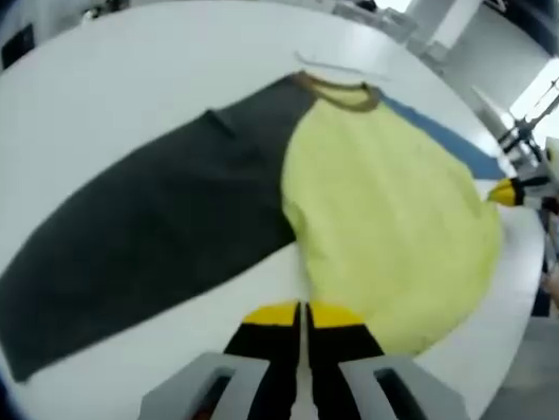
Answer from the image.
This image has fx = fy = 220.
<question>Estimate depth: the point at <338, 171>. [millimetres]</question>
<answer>188 mm</answer>
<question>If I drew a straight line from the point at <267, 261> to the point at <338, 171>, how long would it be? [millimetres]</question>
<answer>99 mm</answer>
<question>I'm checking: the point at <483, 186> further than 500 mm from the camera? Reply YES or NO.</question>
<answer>NO</answer>
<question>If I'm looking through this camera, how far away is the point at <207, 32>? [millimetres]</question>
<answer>311 mm</answer>
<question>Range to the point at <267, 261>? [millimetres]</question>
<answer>145 mm</answer>
